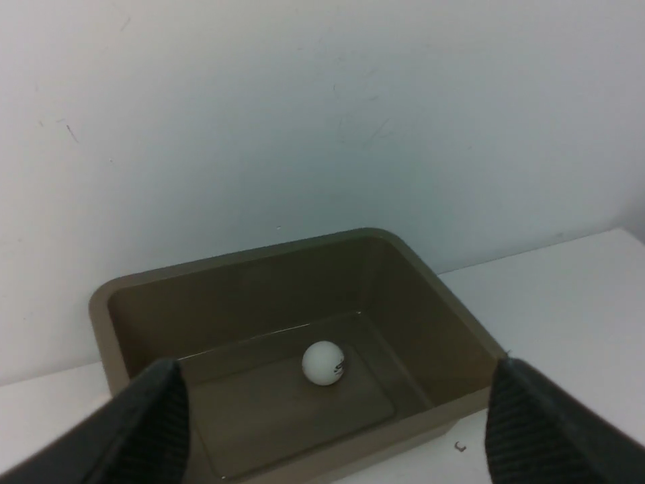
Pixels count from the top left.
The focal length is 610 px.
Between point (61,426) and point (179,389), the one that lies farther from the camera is point (61,426).
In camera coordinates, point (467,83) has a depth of 577 mm.
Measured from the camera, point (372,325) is 646 mm away.
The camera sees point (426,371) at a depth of 582 mm.
